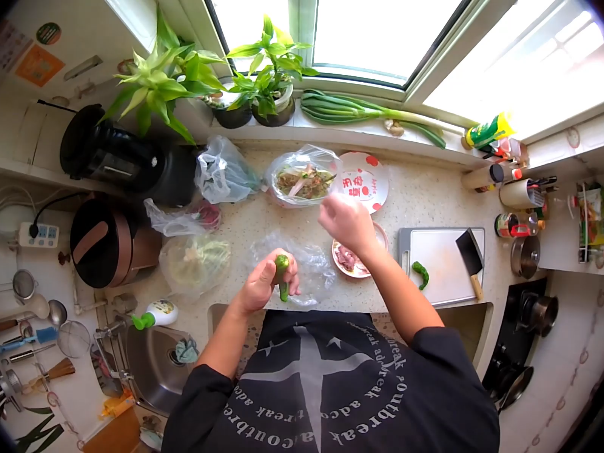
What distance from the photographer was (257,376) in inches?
12.38

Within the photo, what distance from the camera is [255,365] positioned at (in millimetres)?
363

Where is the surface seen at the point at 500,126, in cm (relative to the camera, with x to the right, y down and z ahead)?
(52.8, -25.8, 40.2)

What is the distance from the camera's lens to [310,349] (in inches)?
14.99

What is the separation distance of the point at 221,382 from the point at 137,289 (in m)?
0.632

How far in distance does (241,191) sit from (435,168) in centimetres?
70.4

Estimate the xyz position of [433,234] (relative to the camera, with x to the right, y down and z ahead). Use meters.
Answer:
(0.468, 0.031, 0.734)

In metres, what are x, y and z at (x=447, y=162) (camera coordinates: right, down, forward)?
(0.529, -0.227, 0.704)

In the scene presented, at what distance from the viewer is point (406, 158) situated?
72.1 centimetres

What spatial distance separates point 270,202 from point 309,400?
604 mm

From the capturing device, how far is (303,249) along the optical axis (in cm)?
71.8

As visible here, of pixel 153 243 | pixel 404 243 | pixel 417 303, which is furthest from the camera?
pixel 404 243

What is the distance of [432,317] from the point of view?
0.365 meters

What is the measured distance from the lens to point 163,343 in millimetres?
905

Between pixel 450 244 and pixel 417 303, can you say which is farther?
pixel 450 244

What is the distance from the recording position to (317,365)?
323 mm

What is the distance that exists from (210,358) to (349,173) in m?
0.650

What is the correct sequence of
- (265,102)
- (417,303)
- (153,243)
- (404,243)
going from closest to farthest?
(417,303) < (265,102) < (153,243) < (404,243)

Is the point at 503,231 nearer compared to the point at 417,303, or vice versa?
the point at 417,303

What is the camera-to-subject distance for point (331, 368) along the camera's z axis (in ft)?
1.030

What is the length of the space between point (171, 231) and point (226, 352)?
1.235 ft

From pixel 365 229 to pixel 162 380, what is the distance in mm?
1235
